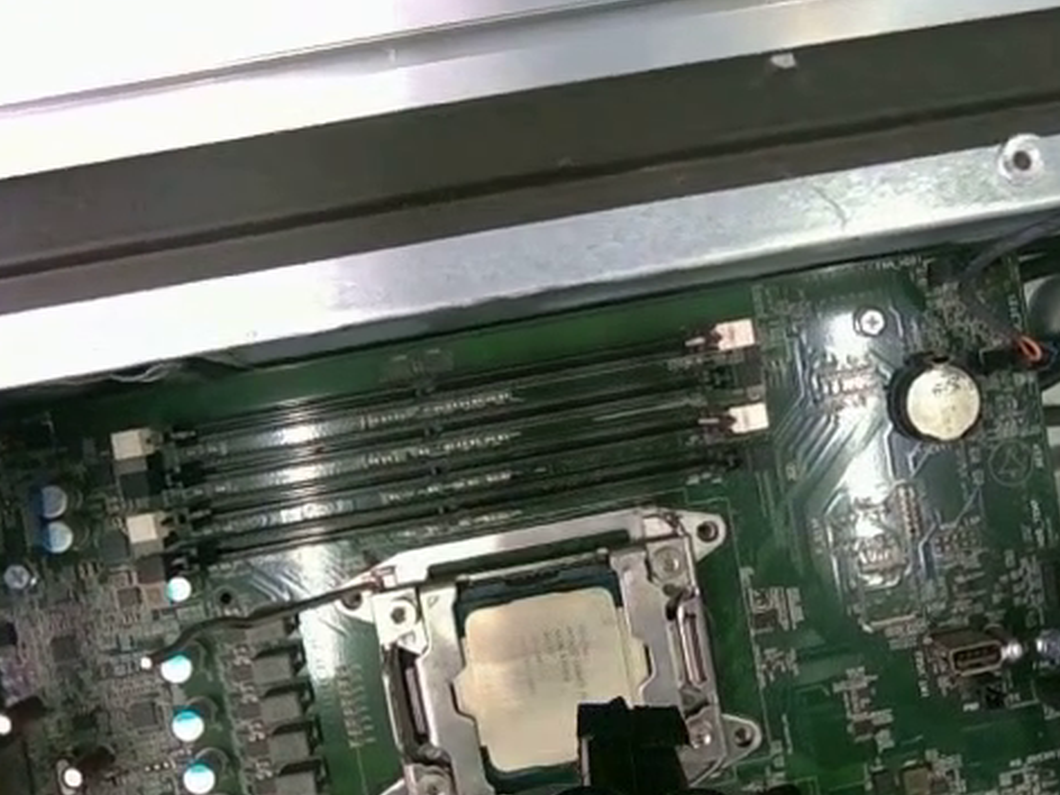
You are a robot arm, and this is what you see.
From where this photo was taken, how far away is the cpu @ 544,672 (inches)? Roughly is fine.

Approximately 9 inches.

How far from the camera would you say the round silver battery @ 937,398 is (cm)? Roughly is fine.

23 centimetres, roughly.

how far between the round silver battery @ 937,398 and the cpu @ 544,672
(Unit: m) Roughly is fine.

Best guess: 0.13 metres.

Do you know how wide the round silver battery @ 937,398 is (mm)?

25 millimetres or so.

